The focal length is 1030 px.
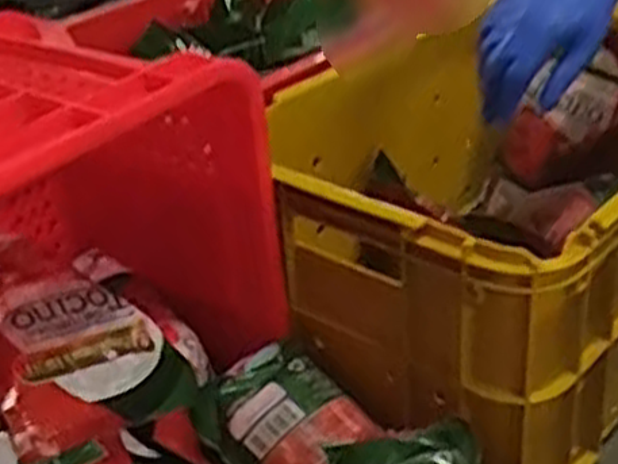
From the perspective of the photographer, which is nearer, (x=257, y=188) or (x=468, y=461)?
(x=468, y=461)

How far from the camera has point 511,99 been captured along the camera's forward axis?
868mm

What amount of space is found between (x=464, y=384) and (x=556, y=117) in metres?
0.46

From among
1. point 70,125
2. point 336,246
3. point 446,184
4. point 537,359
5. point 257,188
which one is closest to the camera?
point 70,125

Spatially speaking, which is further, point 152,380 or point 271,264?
point 271,264

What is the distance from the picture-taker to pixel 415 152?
1.13 meters

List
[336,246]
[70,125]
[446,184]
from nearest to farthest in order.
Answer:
[70,125]
[336,246]
[446,184]

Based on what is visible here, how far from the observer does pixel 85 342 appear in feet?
2.48

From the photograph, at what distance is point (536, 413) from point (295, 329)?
0.704ft

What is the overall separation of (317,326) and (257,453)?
12.5cm

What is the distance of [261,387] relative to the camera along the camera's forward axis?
2.627ft

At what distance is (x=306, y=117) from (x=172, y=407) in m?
0.35

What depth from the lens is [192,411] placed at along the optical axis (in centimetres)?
80.5

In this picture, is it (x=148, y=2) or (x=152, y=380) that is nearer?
(x=152, y=380)

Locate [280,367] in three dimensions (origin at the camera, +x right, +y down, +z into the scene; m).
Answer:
(-0.022, 0.107, 0.813)

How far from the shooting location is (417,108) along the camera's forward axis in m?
1.09

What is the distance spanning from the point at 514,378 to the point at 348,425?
136 millimetres

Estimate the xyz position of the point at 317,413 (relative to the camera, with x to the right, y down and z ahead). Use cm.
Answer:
(0.6, 14.0, 78.9)

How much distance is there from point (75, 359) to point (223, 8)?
80.1cm

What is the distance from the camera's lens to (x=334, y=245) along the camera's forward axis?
1043 millimetres

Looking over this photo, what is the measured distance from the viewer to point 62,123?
659 mm

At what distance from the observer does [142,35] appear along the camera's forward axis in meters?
1.29

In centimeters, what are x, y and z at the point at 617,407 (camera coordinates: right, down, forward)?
(26.3, 15.0, 86.7)
